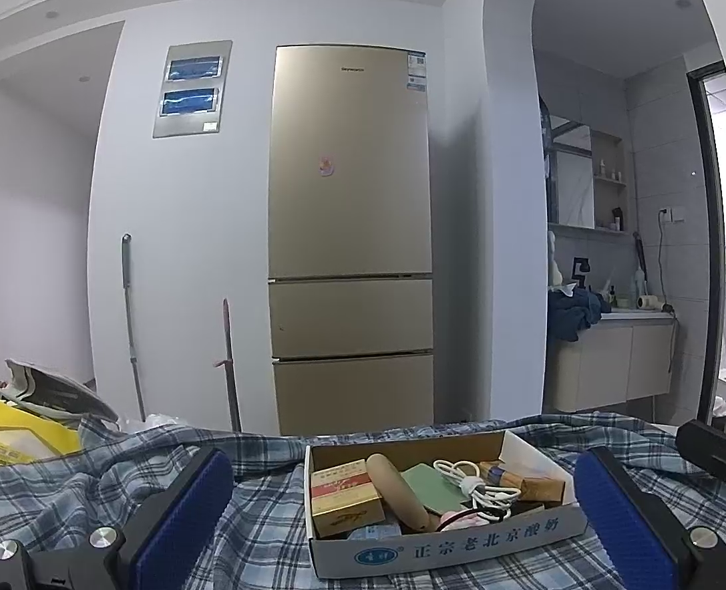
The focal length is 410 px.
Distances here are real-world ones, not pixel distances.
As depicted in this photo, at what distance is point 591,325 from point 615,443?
118.8cm

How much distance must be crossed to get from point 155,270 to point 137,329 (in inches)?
10.73

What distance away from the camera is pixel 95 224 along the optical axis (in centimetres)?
160.0

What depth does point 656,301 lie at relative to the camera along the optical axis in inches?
66.73

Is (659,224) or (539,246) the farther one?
(659,224)

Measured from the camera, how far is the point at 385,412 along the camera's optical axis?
1.30 meters

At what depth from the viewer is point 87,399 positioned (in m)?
0.51

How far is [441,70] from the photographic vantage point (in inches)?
72.33

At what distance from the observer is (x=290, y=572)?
263 millimetres

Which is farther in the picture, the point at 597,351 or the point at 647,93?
the point at 647,93

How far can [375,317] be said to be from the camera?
1293mm

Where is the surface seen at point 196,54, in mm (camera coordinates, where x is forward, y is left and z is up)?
(1636, 832, 1177)

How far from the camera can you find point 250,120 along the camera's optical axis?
1.70 meters

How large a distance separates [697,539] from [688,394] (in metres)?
2.28

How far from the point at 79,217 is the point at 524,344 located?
3.73 meters

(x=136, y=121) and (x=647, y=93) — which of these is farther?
(x=647, y=93)

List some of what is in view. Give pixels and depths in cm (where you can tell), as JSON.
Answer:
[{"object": "shallow cardboard box", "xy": [459, 547], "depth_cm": 25.9}, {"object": "white coiled cable", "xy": [475, 480]}, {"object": "yellow bag", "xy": [5, 437]}, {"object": "gold fridge", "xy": [352, 240], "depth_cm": 127.7}]

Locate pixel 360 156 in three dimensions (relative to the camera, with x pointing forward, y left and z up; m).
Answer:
(1.272, 0.013, 0.447)
